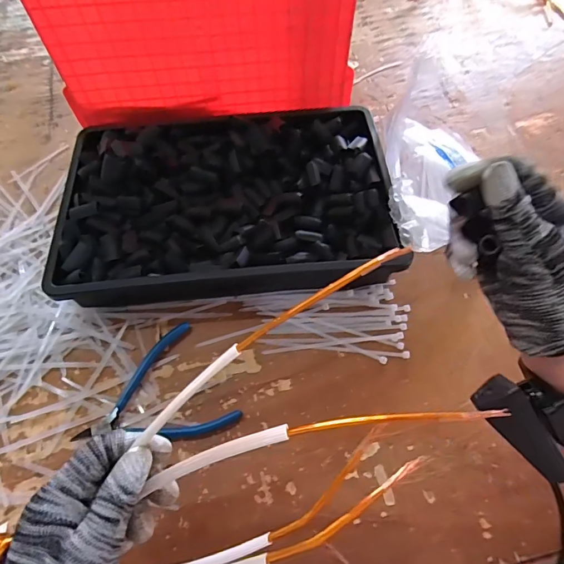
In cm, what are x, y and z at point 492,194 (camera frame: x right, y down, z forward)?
(12.9, -5.3, 25.2)

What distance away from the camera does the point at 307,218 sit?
48.1cm

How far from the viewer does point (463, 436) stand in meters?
0.383

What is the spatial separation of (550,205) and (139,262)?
0.363 metres

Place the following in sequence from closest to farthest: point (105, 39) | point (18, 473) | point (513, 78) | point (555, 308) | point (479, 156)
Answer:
point (555, 308)
point (18, 473)
point (105, 39)
point (479, 156)
point (513, 78)

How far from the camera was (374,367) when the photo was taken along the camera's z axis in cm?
41.8

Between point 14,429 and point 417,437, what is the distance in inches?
15.17

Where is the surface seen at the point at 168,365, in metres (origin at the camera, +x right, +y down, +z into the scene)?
(-0.116, 0.086, 0.423)

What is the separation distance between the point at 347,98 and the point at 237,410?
449mm

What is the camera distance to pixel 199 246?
44.4 centimetres

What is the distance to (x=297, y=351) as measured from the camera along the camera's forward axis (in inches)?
16.98

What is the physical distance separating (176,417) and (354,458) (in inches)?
6.87

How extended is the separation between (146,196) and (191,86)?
181mm

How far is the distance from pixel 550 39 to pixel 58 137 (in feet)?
2.667

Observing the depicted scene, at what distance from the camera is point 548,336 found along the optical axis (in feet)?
0.860

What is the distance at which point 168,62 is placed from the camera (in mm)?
517

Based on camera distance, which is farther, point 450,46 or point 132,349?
point 450,46

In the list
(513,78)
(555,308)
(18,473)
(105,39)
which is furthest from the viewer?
(513,78)

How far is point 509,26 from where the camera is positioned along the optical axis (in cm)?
72.5

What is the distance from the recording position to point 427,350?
1.400 ft

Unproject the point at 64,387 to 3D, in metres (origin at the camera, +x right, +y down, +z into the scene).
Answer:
(-0.220, 0.107, 0.415)

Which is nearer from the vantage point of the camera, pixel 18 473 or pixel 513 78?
pixel 18 473

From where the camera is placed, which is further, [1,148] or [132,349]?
[1,148]
